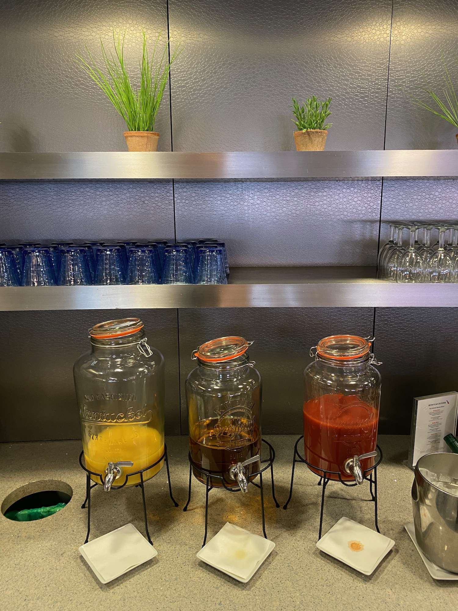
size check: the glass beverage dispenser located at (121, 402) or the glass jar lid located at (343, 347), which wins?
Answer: the glass beverage dispenser
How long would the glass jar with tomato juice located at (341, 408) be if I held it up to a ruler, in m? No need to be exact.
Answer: 0.3 m
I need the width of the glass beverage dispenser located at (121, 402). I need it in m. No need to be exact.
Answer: 0.2 m
